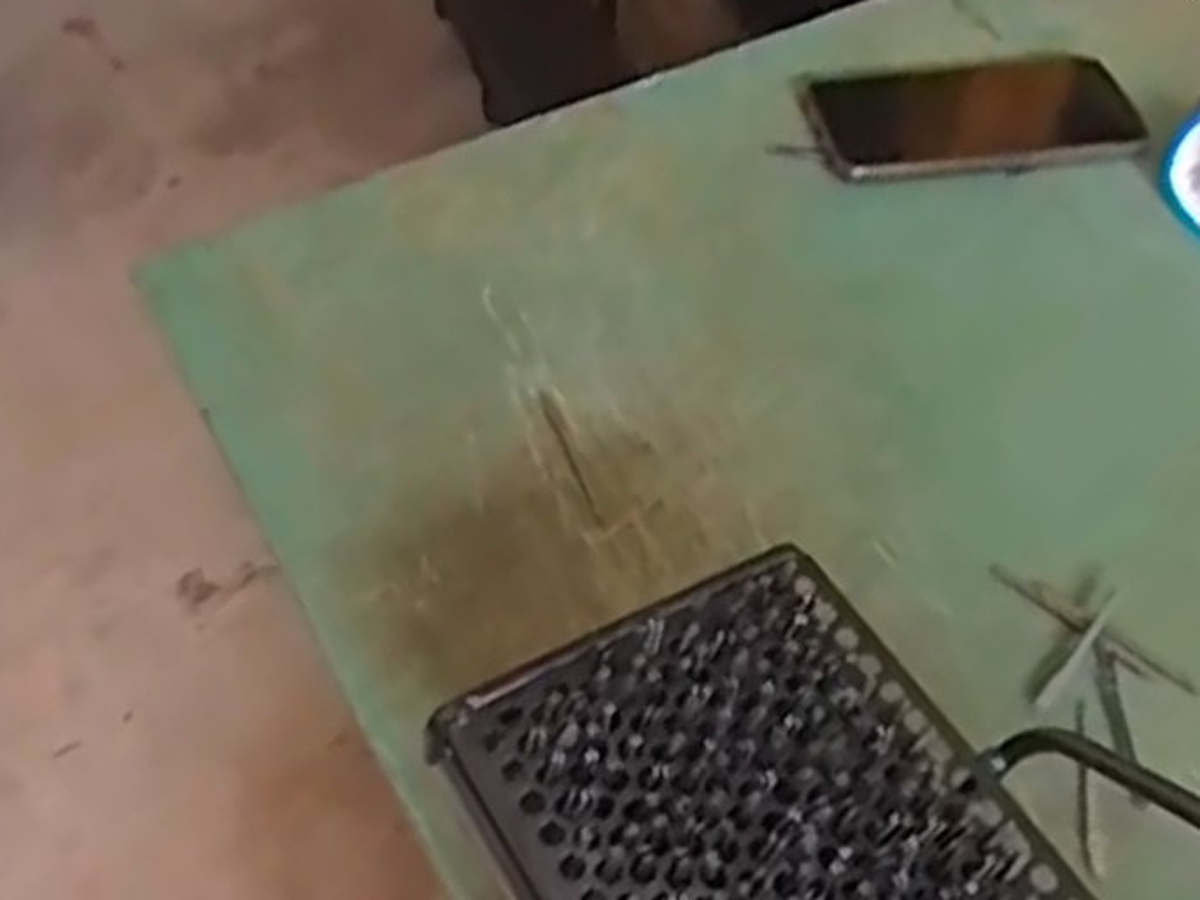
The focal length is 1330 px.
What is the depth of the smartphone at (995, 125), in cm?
68.7
